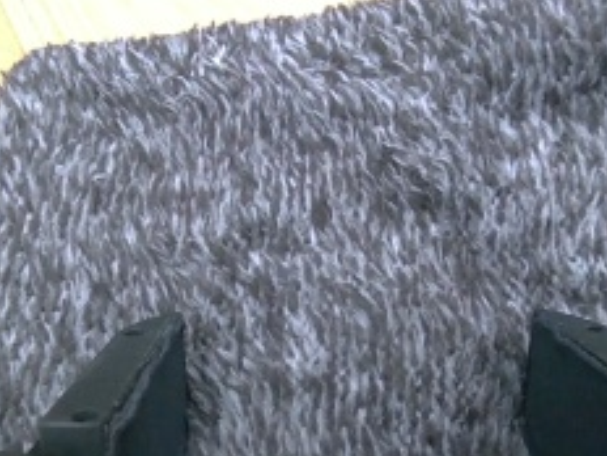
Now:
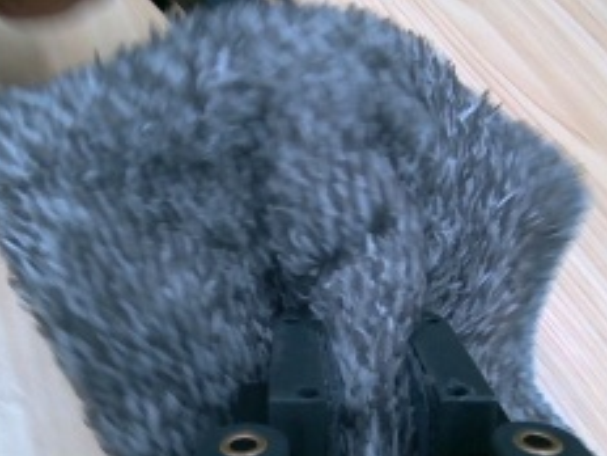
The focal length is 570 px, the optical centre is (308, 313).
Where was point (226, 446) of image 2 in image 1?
on the gripper
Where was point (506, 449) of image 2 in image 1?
on the gripper
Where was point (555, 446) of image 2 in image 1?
on the gripper
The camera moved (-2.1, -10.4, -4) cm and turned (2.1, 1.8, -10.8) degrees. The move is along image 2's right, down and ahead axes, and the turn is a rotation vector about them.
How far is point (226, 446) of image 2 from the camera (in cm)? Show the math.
Same point in image 1: it moves with the camera, so can't triangulate
Depth ≈ 6.9 cm
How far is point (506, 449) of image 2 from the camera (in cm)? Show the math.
Same point in image 1: it moves with the camera, so can't triangulate
Depth ≈ 6.8 cm
